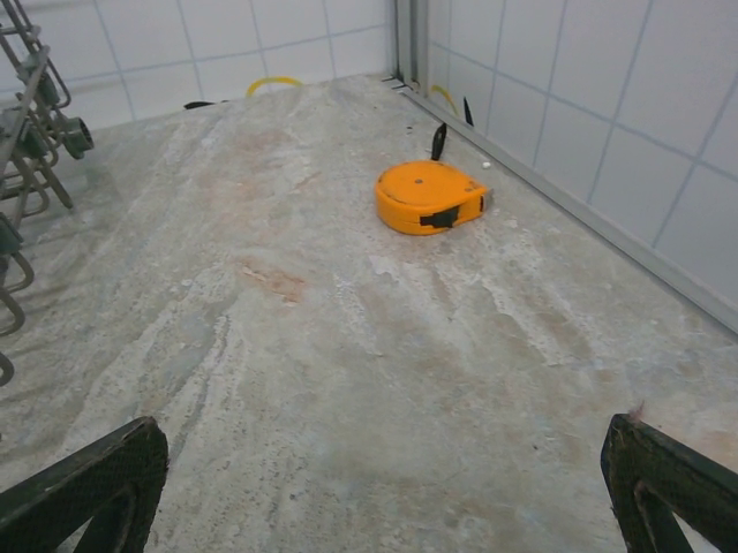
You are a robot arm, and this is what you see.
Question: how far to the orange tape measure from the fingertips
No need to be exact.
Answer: approximately 19 centimetres

